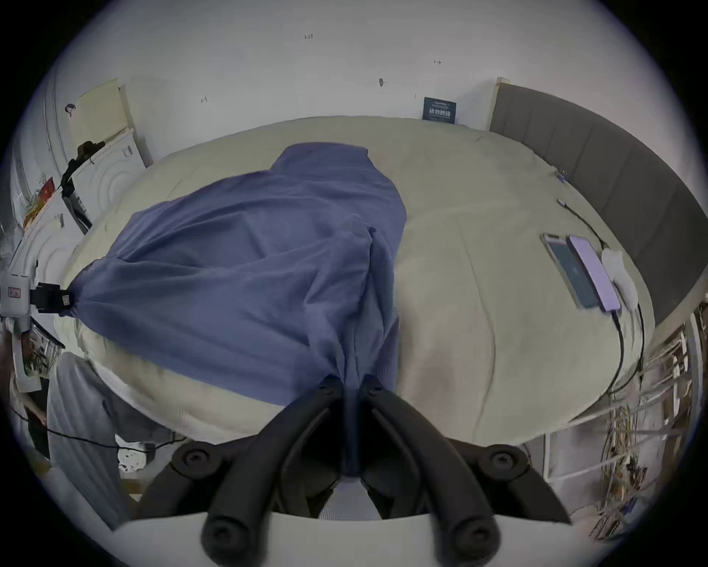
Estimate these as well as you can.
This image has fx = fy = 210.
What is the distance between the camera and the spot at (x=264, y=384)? Around 14.5cm
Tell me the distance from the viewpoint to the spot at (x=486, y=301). Around 18.8cm
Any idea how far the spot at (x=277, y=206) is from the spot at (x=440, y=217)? Around 22.5cm
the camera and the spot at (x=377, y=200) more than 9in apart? Yes
